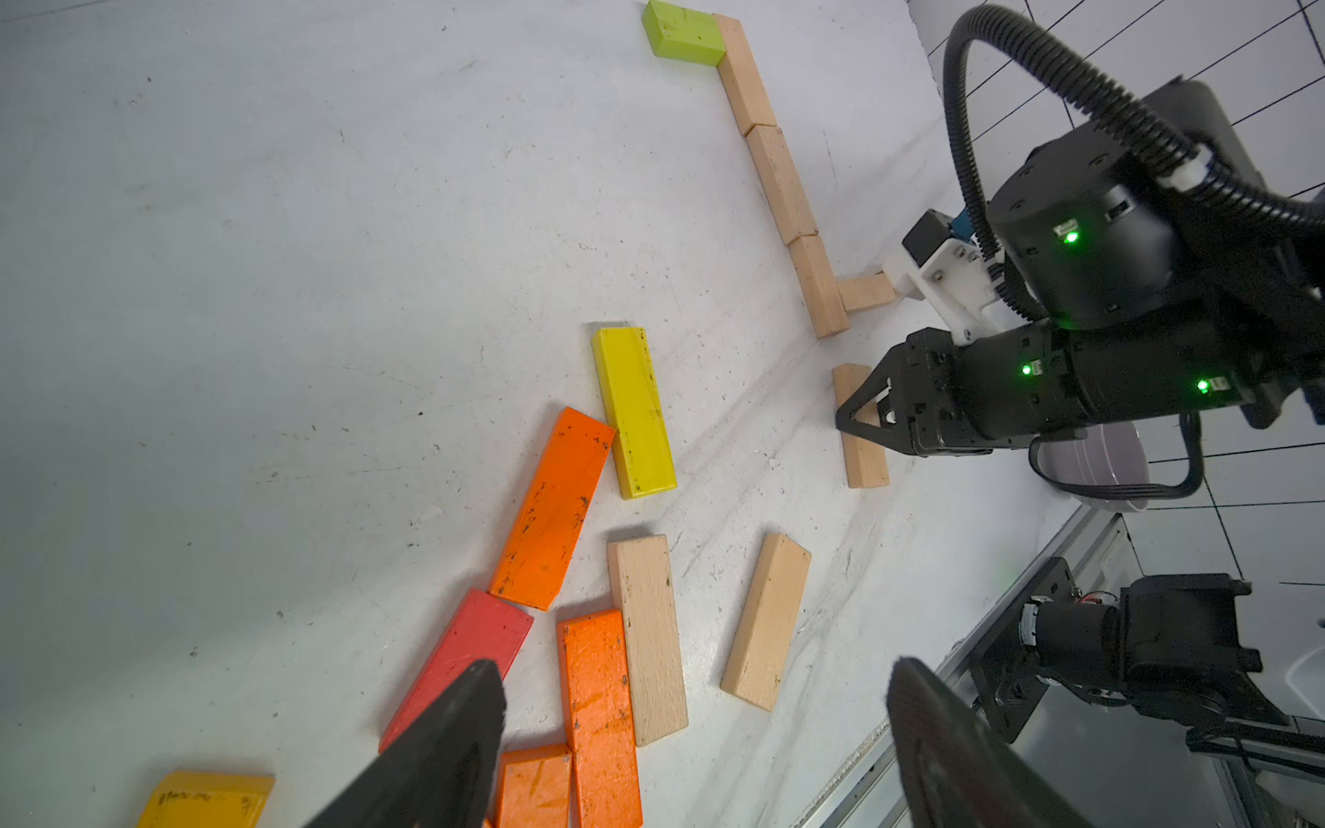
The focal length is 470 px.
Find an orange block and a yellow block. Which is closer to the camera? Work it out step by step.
Orange block: pixel (545, 533), depth ≈ 21.7 cm
Yellow block: pixel (642, 450), depth ≈ 25.1 cm
Comparison: 21.7 < 25.1
Closer to the camera: orange block
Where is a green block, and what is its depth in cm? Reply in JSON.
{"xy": [683, 32], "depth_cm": 33.9}
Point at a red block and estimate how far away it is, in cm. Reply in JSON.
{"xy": [490, 628], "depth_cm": 19.7}
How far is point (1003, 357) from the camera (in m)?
0.25
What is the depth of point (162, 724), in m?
0.15
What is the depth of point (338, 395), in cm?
19.8
